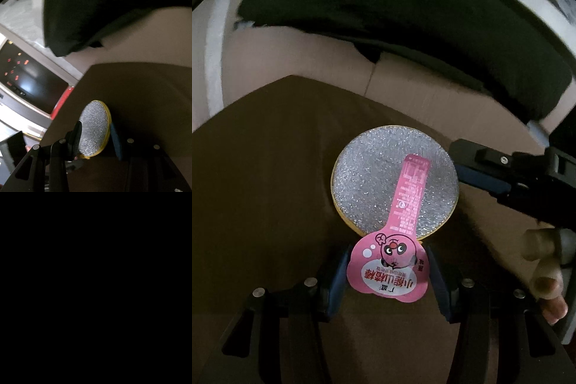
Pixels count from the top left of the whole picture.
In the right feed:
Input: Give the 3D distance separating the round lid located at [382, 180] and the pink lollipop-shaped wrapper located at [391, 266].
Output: 59 mm
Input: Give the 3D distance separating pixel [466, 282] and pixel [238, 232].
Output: 139 mm
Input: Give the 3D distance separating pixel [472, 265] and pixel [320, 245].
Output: 134 mm
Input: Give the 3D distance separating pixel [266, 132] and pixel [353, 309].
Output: 177 mm
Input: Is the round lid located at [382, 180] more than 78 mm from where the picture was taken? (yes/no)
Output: Yes
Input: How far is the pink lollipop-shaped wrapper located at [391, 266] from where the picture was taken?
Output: 96 mm
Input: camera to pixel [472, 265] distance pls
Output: 146 mm
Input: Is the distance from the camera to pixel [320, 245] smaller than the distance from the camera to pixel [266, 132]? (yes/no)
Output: Yes
